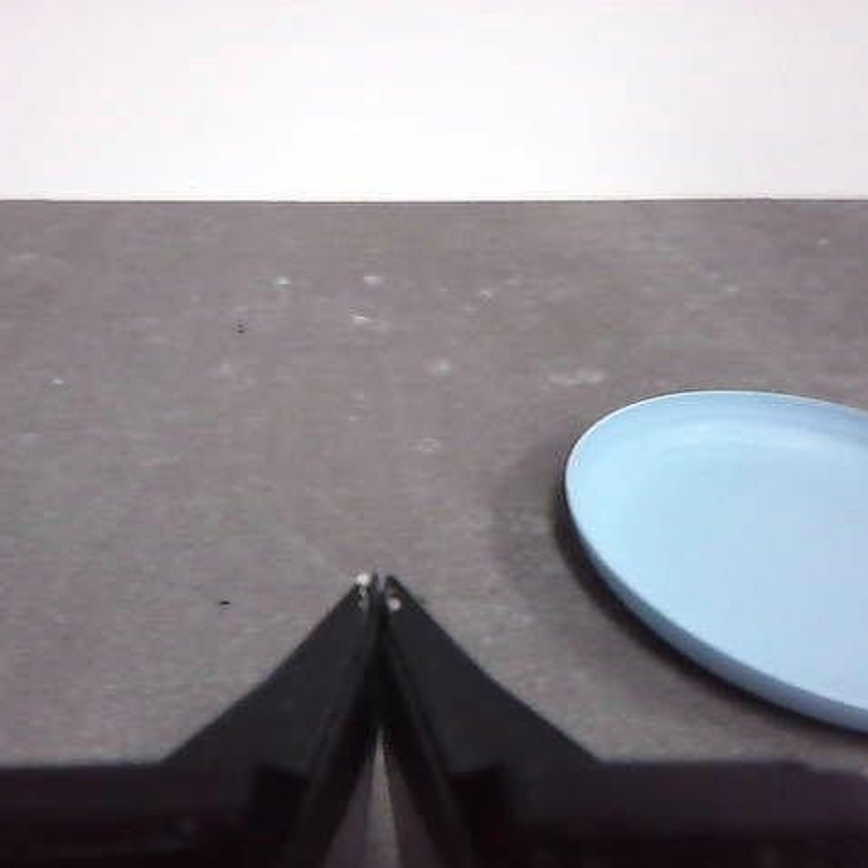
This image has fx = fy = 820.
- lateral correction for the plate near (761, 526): right
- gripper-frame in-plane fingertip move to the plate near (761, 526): 161 millimeters right, then 85 millimeters down
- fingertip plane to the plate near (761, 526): 199 millimeters
